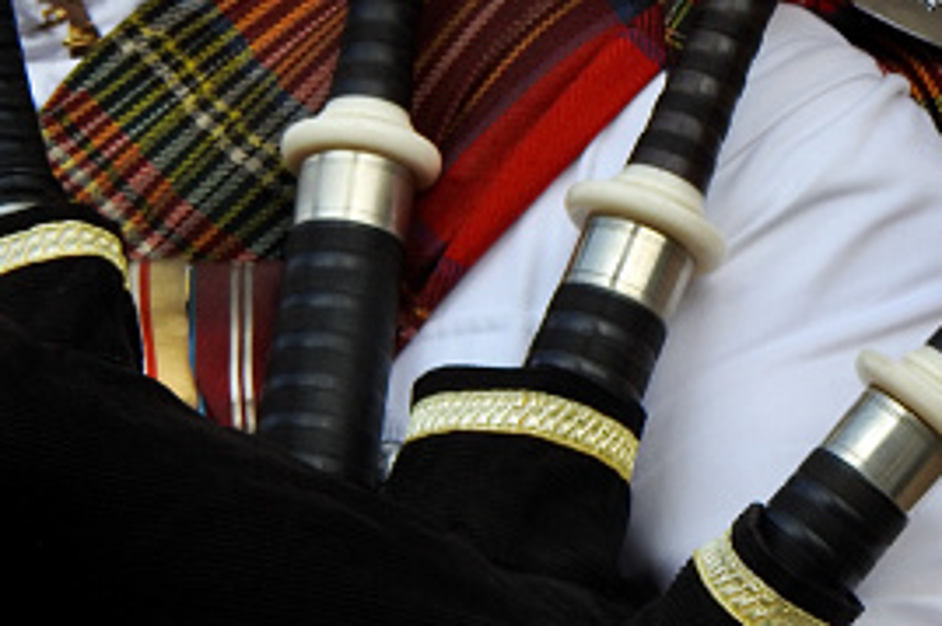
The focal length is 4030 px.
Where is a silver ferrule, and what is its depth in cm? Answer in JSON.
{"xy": [632, 264], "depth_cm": 138.2}
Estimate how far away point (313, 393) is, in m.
1.388
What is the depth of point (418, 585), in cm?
128.7
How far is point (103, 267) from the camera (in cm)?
136.6
